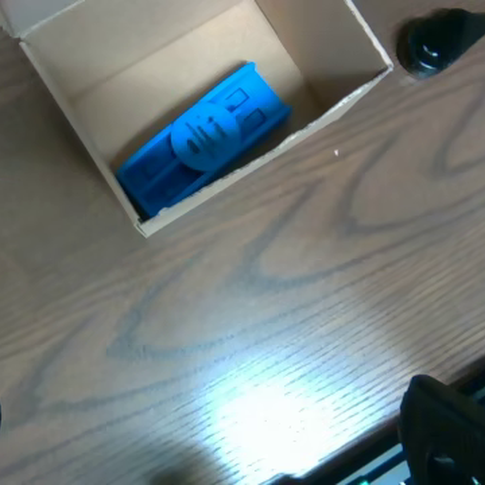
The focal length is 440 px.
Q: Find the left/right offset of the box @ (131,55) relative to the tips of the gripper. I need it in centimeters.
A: left: 5.4 cm
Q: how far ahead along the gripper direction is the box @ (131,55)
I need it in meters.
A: ~0.324 m
